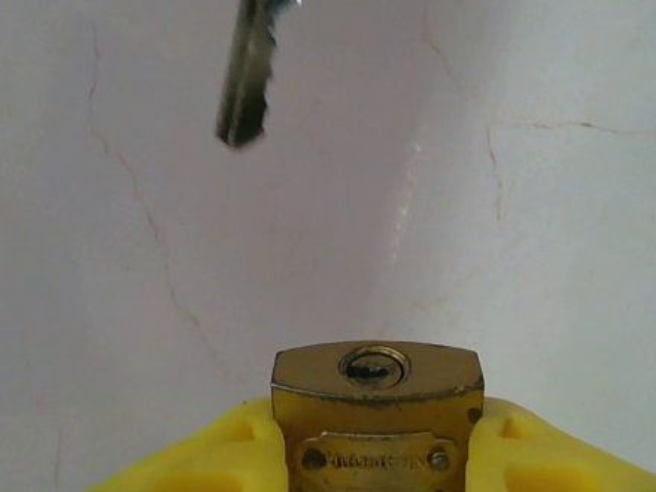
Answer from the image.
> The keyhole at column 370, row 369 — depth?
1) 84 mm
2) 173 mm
1)
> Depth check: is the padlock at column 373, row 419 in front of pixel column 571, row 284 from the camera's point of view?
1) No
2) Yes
2)
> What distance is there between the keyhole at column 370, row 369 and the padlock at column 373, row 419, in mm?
8 mm
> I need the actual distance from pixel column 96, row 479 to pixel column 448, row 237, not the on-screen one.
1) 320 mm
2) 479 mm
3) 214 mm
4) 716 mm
3)
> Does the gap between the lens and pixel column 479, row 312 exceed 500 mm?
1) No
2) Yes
1)
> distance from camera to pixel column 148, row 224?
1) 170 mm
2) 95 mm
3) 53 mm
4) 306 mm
4)
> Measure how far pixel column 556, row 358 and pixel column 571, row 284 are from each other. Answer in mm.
25 mm
